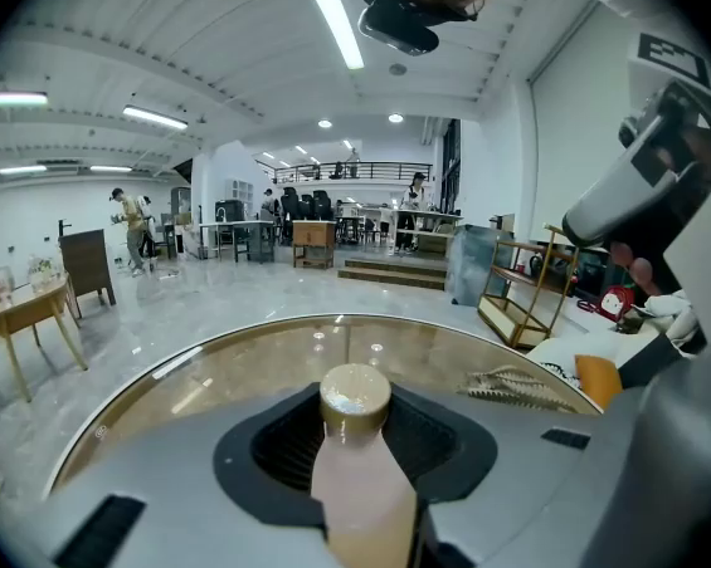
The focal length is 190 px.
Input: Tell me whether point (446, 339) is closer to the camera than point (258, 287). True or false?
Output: true
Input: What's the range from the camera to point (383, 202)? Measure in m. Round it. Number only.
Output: 4.7
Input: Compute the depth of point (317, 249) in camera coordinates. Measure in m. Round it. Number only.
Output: 3.1
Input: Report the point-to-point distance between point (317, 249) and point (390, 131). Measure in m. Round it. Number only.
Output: 3.4
